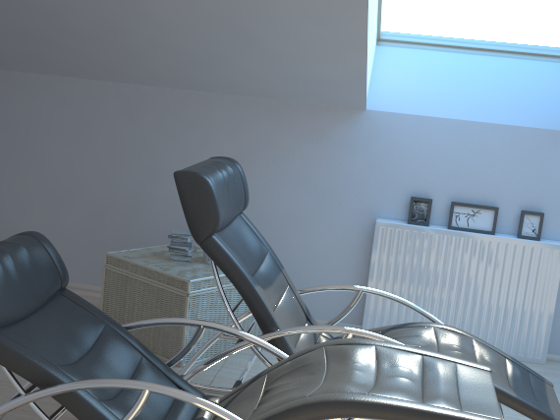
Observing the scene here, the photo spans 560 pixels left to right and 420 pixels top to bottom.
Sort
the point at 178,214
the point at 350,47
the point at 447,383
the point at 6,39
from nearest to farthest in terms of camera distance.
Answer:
the point at 447,383 → the point at 350,47 → the point at 6,39 → the point at 178,214

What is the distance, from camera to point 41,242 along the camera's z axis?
3557 mm

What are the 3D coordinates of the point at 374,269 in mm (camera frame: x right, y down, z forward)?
(625, 390, 5781)

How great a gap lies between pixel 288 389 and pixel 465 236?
2816 millimetres

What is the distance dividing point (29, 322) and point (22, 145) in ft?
10.4

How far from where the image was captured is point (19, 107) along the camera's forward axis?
20.1 feet

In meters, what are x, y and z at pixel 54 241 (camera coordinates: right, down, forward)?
(-1.63, 0.23, 6.24)

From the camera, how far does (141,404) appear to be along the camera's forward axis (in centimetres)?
285

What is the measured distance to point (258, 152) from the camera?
5.92 metres

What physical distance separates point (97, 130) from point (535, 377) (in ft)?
11.1

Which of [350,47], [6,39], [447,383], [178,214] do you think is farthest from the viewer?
[178,214]

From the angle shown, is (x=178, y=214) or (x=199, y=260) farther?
(x=178, y=214)

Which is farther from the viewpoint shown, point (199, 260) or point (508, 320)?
point (508, 320)

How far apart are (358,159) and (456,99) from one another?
741mm

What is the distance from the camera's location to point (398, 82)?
582 centimetres

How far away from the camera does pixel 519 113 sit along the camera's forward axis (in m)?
5.67

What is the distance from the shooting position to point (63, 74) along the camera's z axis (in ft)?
19.7

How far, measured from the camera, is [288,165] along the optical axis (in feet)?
19.4

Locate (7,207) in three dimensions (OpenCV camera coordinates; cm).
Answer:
(-198, -2, 625)

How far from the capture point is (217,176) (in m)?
3.94

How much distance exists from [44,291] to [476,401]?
170 cm

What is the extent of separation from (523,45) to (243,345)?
3.17 meters
